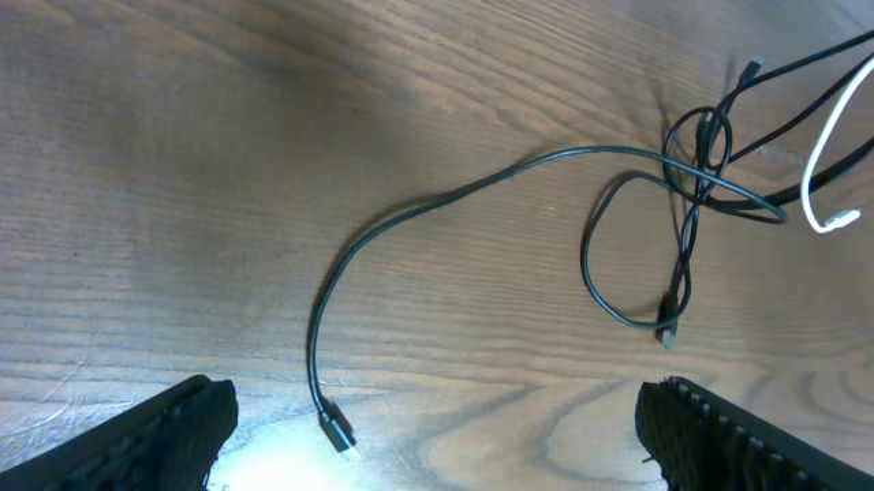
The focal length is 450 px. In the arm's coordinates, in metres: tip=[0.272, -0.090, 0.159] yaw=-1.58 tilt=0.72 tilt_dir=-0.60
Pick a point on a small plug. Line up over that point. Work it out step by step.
Small plug: pixel (335, 424)
Where the gripper would land: (303, 340)
Gap right in the image ≈ 0.018 m
Gap up in the image ≈ -0.046 m
Image right, in the arm's axes = (cos(yaw), sin(yaw)) = (cos(-1.58), sin(-1.58)) = (-0.009, -1.000)
Image up, in the arm's axes = (-sin(yaw), cos(yaw)) = (1.000, -0.009)
Move = gap right * image right + gap up * image up = 0.018 * (-0.009, -1.000) + (-0.046) * (1.000, -0.009) = (-0.046, -0.018) m
Target = tip + move = (0.272, -0.090) + (-0.046, -0.018) = (0.226, -0.108) m
Length of the move = sqrt((-0.046)^2 + (-0.018)^2) = 0.049 m
Already lined up (within 0.02 m)? 0.049 >= 0.02, so no
